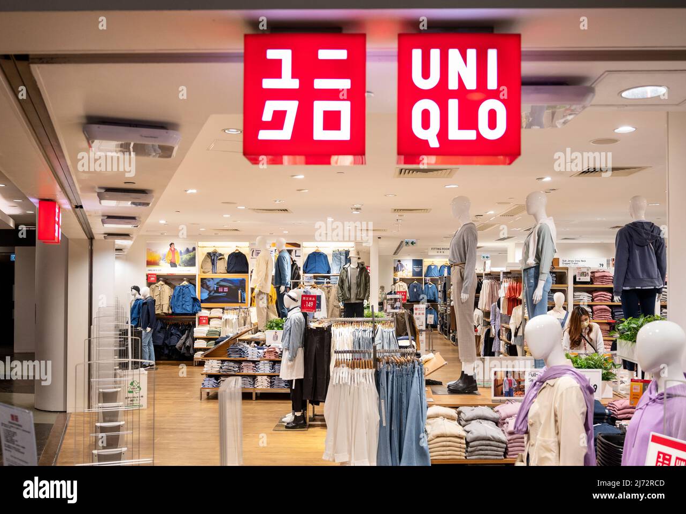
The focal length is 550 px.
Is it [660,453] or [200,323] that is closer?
[660,453]

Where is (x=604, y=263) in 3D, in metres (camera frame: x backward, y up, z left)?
(-13.74, -0.17, -6.55)

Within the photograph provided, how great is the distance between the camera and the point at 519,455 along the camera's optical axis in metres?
3.80

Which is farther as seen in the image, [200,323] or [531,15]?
[200,323]

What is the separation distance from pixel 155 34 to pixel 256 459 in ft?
15.3

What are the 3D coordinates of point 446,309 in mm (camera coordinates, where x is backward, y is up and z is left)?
(-17105, -1627, -3218)

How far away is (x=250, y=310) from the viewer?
42.3ft

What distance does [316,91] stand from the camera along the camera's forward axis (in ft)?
5.74

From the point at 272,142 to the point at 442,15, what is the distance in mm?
672

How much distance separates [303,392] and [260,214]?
16.4ft

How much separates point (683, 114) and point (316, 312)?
9.29 meters

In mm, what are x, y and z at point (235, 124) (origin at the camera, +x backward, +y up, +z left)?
(-4298, 1036, 842)

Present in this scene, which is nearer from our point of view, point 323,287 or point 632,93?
point 632,93

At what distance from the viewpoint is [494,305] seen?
9598 mm

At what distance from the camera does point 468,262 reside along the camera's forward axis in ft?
15.2

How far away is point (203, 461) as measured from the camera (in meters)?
5.61

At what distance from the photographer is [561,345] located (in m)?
2.81

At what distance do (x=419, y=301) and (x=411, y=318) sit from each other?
10.3 meters

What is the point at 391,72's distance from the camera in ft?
7.03

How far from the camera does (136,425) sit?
249 inches

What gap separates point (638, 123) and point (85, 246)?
7.20 m
